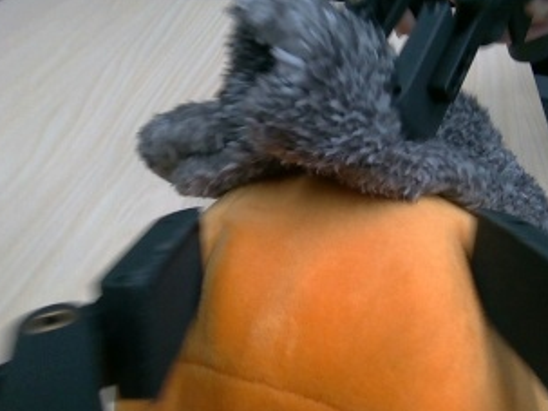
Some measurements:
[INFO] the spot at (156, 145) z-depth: 12.2 centimeters.
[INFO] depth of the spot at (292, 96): 8.5 centimeters.
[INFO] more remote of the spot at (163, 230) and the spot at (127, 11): The spot at (127, 11).
